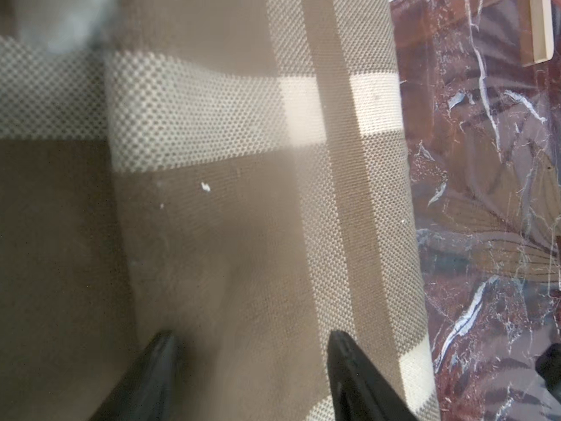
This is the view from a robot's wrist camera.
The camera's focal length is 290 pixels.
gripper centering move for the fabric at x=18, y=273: left 7.3 cm, up 2.2 cm
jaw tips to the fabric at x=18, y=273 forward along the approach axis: 0.6 cm
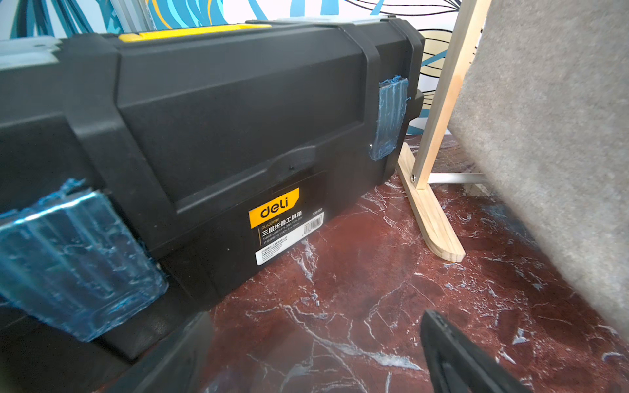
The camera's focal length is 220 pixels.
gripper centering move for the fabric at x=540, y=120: right 19.3 cm, up 5.7 cm
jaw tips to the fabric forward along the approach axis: 13.1 cm
